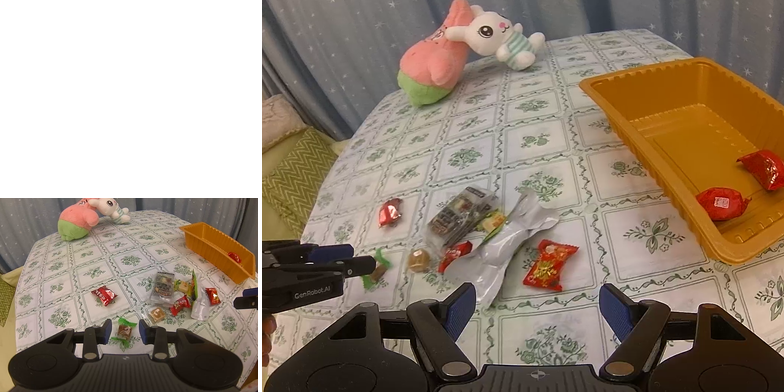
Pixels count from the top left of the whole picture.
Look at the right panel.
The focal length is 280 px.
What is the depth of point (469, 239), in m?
0.282
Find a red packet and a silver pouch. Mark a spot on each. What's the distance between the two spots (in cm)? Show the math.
Red packet: at (548, 265), depth: about 22.3 cm
Silver pouch: at (509, 250), depth: about 23.7 cm
Offset across the image: about 3.5 cm
Depth offset = 23.7 - 22.3 = 1.4 cm
Total distance = sqrt(offset across the image^2 + depth offset^2) = sqrt(3.5^2 + 1.4^2) = 3.8 cm
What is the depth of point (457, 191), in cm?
33.2
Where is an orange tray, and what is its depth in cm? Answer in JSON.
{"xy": [617, 112], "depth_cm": 25.0}
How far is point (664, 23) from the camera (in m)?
0.599
